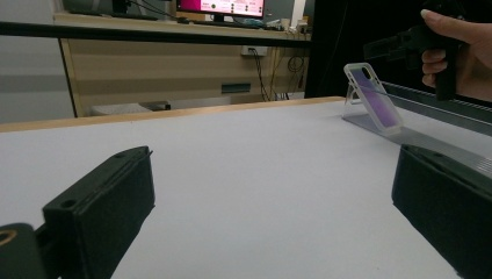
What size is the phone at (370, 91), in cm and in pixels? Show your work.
Actual size ≈ 15.1 cm
Edge pixels: (354, 64), (394, 131)
Apparent size = √((394 − 354)² + (131 − 64)²) = 78 px
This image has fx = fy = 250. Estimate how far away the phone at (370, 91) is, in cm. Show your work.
Distance = focal length × actual size / apparent size = 250 × 15.1 / 78 = 48.4 cm
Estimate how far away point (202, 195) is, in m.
0.247
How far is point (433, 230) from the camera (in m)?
0.074
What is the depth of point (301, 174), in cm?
29.9
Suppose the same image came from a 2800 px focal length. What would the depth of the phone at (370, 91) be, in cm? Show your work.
Distance = focal length × actual size / apparent size = 2800 × 15.1 / 78 = 542.1 cm
